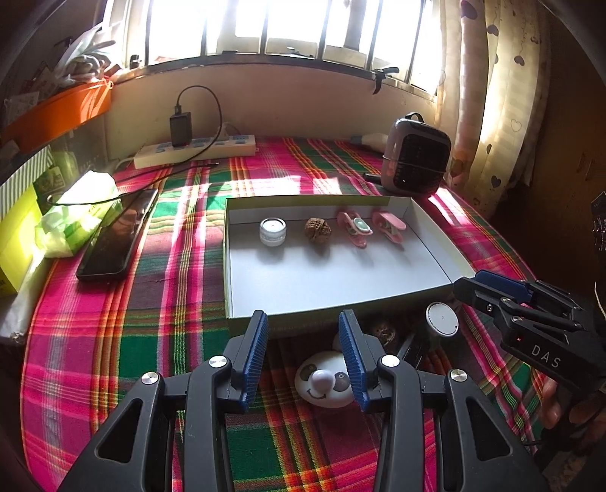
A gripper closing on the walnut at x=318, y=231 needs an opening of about 3 cm.
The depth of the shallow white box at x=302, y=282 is 21 cm.
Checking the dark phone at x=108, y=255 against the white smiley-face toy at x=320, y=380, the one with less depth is the white smiley-face toy.
